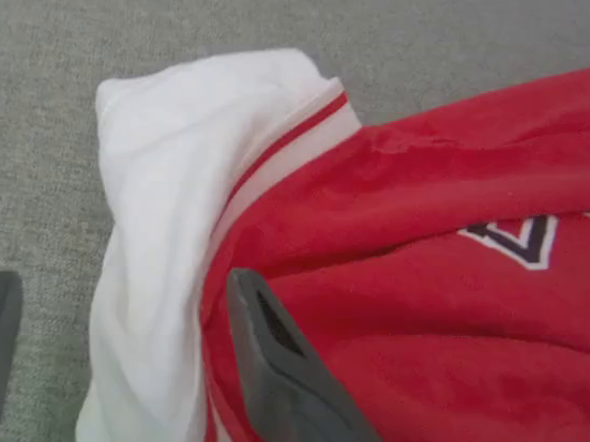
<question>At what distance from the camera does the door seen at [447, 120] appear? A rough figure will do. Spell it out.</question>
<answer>Not in this picture.</answer>
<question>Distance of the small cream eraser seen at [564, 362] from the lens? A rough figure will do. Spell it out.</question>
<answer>No small cream eraser in view.</answer>
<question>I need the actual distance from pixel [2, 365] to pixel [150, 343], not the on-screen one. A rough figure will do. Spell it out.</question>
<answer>Three centimetres.</answer>
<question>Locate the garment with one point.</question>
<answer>[480, 321]</answer>
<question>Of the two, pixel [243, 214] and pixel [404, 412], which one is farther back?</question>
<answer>Pixel [243, 214].</answer>
